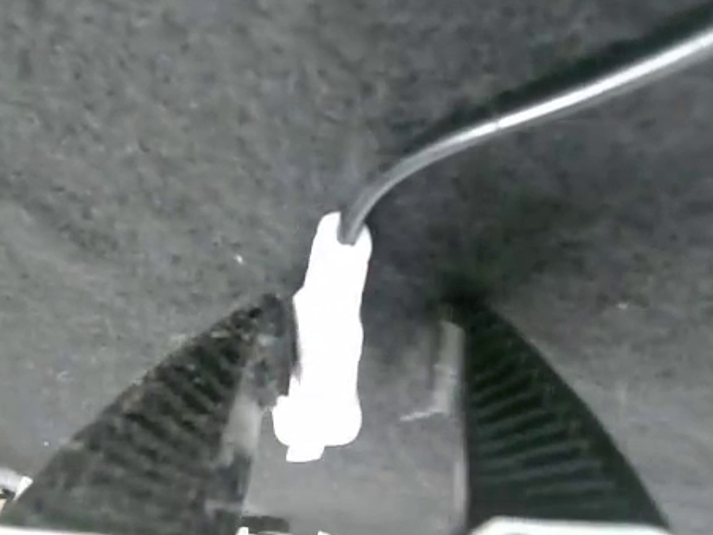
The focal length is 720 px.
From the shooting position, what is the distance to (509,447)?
9.6 centimetres

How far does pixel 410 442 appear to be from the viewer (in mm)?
172

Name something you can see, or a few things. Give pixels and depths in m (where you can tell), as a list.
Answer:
- black cable (604, 76)
- small white two-prong plug (328, 330): 0.120 m

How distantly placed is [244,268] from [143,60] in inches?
1.75

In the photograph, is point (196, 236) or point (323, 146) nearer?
point (323, 146)

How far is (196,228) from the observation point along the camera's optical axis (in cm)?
11.8

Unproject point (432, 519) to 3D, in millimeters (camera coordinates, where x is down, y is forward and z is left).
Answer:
(73, 214, -22)

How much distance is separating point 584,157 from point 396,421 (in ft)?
0.299

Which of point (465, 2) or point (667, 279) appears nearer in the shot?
point (465, 2)

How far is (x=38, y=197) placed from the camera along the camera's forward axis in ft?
0.393

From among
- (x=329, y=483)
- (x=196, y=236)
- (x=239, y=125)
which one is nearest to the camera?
(x=239, y=125)

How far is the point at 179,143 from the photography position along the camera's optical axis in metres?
0.102

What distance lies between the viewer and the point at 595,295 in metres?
0.113

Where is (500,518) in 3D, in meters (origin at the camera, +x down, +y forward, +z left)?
(0.029, 0.086, -0.017)

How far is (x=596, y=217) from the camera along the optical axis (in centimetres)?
9.9

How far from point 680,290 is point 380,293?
4.7 centimetres

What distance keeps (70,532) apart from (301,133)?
0.055m

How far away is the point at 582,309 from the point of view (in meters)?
0.117
